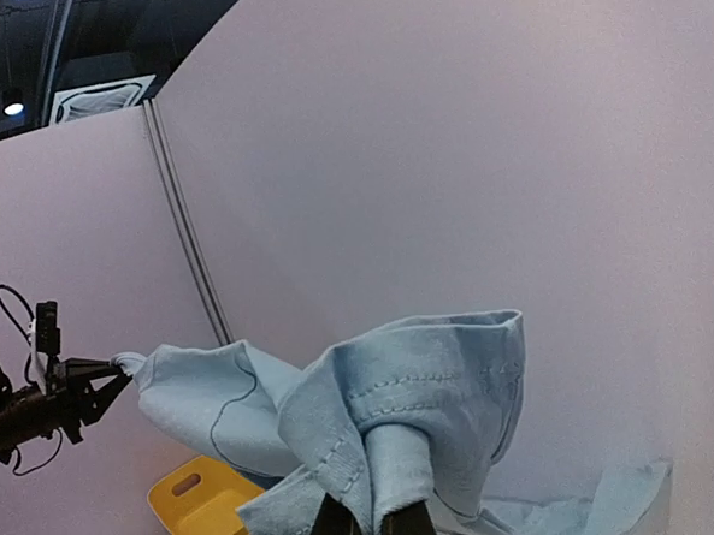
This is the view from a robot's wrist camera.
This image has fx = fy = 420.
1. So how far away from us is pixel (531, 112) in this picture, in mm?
~348 mm
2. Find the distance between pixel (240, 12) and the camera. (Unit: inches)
~22 in
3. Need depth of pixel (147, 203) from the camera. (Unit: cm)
~85 cm
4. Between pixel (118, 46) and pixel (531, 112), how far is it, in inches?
~139 in
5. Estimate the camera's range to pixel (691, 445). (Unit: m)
~0.32 m
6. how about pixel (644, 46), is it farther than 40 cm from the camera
No
